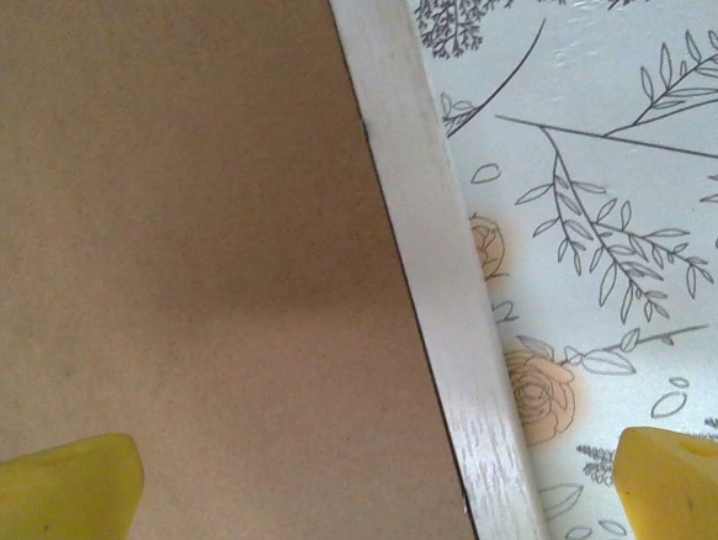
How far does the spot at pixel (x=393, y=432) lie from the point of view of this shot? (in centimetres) Roughly 12.5 cm.
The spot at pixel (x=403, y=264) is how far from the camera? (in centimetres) I'd say 11.9 cm.
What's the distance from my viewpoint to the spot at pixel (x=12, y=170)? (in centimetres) Maybe 14.2 cm.
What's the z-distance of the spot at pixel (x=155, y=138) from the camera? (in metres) Estimated at 0.130 m.
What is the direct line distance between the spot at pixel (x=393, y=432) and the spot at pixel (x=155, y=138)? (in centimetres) It comes to 10.0 cm.
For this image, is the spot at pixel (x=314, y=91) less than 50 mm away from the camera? no
